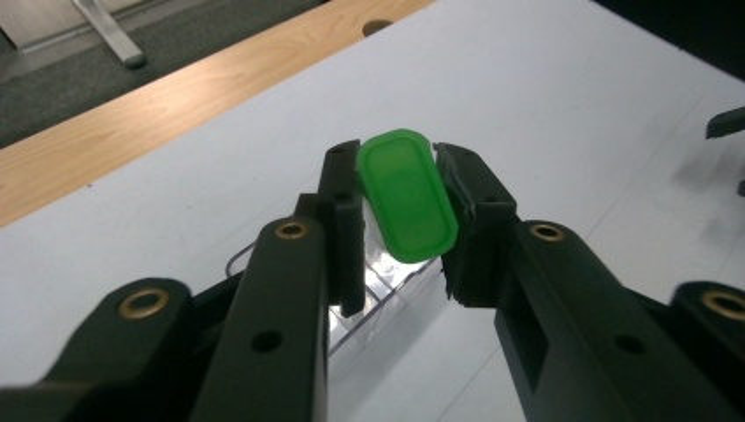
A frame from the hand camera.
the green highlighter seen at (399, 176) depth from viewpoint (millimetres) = 92
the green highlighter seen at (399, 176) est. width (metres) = 0.02
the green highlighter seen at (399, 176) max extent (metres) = 0.03
